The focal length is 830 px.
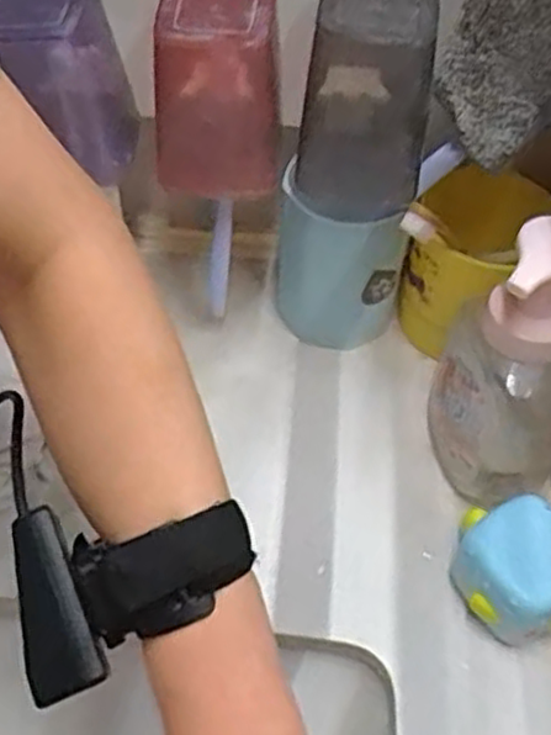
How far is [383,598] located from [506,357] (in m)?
0.142

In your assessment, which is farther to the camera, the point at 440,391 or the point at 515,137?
the point at 440,391

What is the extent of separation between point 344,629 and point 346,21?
298mm

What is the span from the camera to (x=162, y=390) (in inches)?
12.50

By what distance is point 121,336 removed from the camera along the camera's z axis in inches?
12.12

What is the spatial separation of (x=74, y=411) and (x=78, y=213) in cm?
7.3

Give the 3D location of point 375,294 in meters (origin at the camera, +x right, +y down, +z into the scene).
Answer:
(0.062, -0.046, 0.515)

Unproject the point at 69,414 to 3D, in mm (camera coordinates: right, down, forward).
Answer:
(-76, 17, 308)

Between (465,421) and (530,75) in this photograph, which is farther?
(465,421)

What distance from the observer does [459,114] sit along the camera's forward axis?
408mm

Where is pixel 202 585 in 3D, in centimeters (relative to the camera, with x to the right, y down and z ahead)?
(-2.7, 7.8, 31.1)

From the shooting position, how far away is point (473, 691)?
42.6 centimetres

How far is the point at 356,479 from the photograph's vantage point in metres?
0.497

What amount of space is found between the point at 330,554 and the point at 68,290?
0.781 feet

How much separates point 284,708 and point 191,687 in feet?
0.124

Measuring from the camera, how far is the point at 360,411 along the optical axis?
0.522m

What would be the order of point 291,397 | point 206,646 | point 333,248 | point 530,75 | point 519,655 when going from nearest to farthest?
point 206,646, point 530,75, point 519,655, point 333,248, point 291,397

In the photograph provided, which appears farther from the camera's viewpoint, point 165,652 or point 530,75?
point 530,75

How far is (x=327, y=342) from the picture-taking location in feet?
1.805

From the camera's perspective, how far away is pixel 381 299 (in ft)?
1.714

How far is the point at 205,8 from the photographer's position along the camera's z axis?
0.373m

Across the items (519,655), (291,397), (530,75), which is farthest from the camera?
(291,397)

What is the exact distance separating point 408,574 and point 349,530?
39 mm
